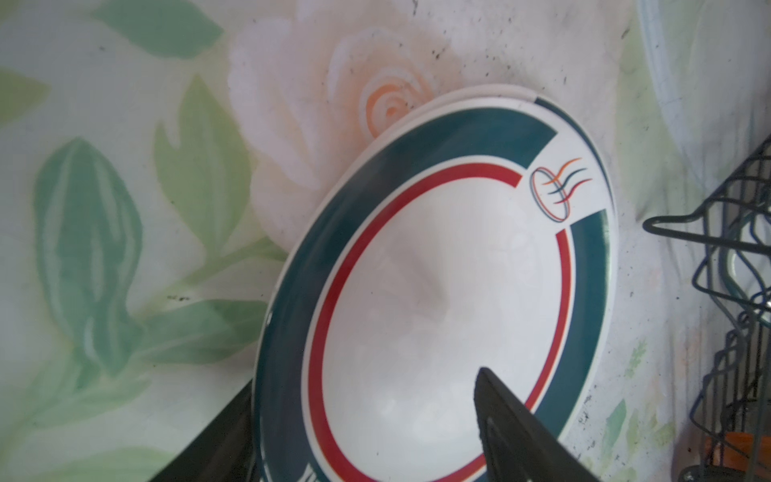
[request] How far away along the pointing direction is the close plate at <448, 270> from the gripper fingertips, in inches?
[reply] 1.5 inches
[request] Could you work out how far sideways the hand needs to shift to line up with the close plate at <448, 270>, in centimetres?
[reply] right 3.3 centimetres
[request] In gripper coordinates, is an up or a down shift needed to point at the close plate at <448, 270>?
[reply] up
